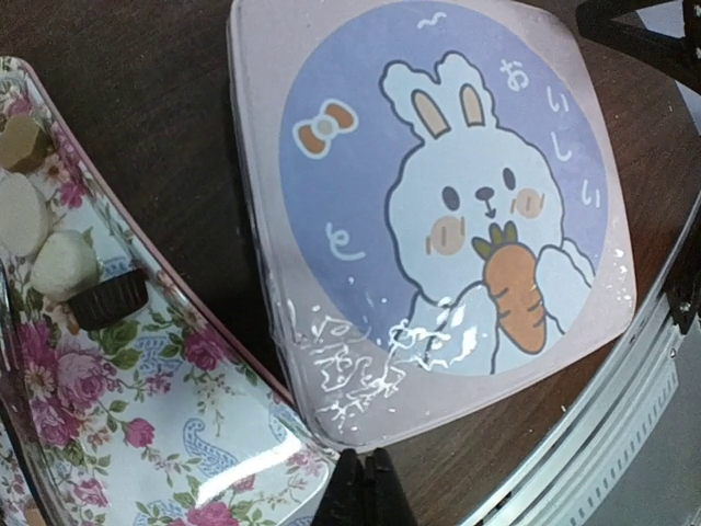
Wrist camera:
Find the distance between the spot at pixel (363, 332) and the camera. about 12.0 centimetres
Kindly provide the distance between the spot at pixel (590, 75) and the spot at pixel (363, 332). about 29.8 centimetres
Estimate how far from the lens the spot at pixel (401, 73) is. about 12.8 centimetres
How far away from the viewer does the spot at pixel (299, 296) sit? about 11.4 centimetres
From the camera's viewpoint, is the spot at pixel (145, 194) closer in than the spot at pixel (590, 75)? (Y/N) Y
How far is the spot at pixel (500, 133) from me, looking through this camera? about 14.2 centimetres
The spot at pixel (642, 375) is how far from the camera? about 25.3 centimetres
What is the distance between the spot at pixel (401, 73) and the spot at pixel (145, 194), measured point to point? about 12.4 centimetres
